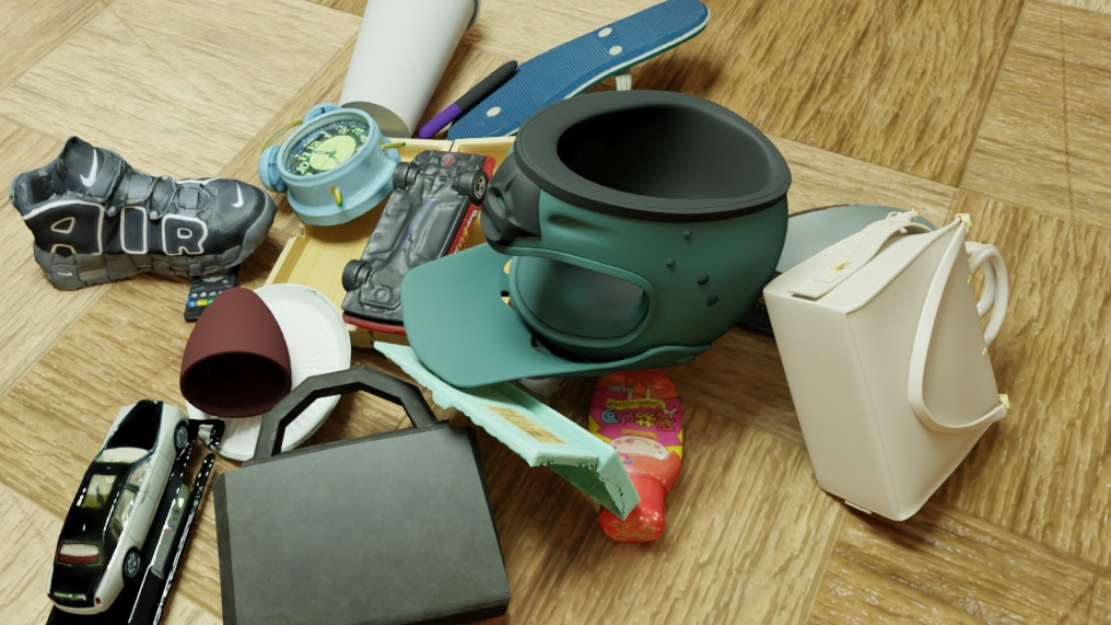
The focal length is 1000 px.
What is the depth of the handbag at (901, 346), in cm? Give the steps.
Edge pixels: (899, 211), (897, 521)
Actual span parallel to the image plane ≈ 22.7 cm
Span in the image = √((899 − 897)² + (521 − 211)²) = 310 px
Depth = focal length × actual span / span in the image = 1000 × 22.7 / 310 = 73.2 cm
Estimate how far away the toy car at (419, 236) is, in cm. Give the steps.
Edge pixels: (457, 153), (367, 329)
Actual span parallel to the image plane ≈ 17.0 cm
Span in the image = √((457 − 367)² + (329 − 153)²) = 198 px
Depth = focal length × actual span / span in the image = 1000 × 17.0 / 198 = 85.9 cm
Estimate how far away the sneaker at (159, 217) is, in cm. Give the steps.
Edge pixels: (12, 180), (261, 244)
Actual span parallel to the image plane ≈ 23.7 cm
Span in the image = √((261 − 12)² + (244 − 180)²) = 257 px
Depth = focal length × actual span / span in the image = 1000 × 23.7 / 257 = 92.2 cm
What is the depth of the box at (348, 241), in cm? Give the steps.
Edge pixels: (512, 138), (351, 342)
Actual span parallel to the image plane ≈ 24.1 cm
Span in the image = √((512 − 351)² + (342 − 138)²) = 260 px
Depth = focal length × actual span / span in the image = 1000 × 24.1 / 260 = 92.7 cm
